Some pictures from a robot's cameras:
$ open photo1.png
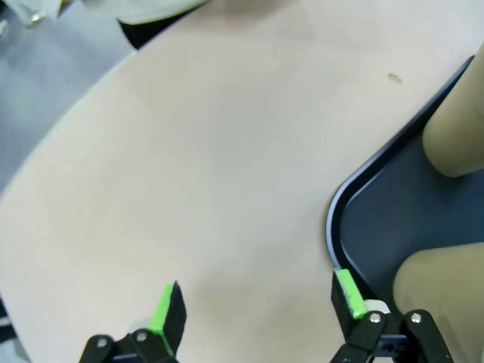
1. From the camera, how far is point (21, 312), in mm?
274
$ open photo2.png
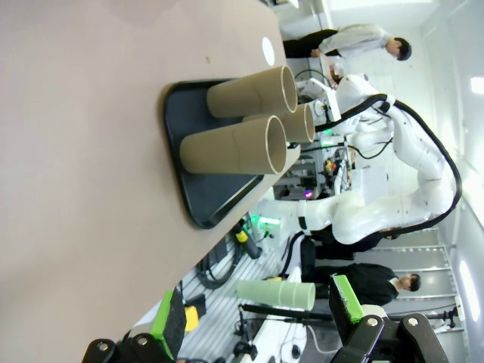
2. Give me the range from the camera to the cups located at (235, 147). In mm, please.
382
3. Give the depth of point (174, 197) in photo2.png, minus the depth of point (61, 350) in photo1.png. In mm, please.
175
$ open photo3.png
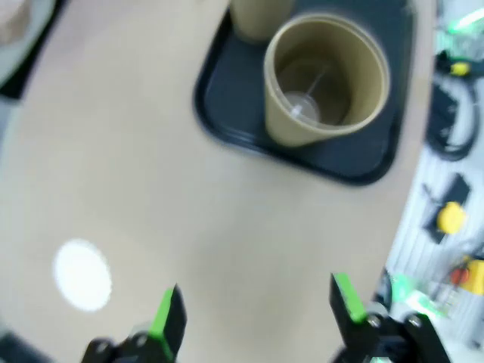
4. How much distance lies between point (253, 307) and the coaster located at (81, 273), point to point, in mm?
241
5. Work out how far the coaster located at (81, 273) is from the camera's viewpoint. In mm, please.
330
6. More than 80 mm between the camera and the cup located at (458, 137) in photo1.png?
Yep.
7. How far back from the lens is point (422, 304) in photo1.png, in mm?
145
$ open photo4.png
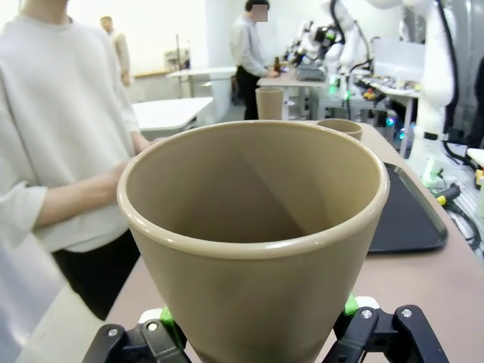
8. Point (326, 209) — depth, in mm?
112
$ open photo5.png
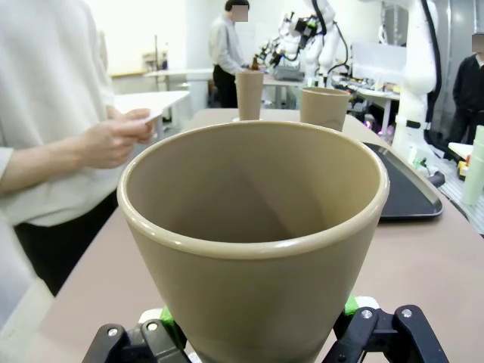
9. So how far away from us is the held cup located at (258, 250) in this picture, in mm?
54
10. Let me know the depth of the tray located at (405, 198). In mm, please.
431
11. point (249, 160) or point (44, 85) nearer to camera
point (249, 160)
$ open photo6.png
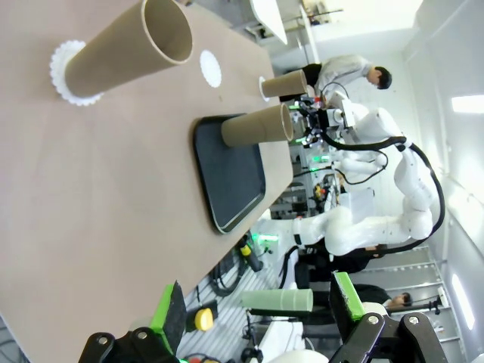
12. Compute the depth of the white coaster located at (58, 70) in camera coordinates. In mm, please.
272
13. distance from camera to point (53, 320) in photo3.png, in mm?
332
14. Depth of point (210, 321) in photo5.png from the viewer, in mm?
70
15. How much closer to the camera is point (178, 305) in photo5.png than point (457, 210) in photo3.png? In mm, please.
357
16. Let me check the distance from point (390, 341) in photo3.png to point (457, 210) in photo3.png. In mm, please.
519
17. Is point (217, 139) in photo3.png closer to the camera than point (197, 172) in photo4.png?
Nope.
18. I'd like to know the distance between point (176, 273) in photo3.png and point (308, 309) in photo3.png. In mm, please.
177
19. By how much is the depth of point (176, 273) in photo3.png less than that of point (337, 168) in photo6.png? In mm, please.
2095
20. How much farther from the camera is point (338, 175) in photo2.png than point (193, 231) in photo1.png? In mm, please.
2224
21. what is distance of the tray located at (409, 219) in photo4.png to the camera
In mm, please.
466
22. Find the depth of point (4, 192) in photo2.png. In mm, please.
196
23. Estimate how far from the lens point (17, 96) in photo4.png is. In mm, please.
340
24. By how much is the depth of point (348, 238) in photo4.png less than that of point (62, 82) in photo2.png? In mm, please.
195
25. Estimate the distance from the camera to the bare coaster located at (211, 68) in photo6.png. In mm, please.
641
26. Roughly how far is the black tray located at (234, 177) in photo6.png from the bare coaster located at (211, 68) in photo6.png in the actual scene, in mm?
284
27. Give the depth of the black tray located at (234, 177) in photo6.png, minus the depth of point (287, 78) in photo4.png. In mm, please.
-1552
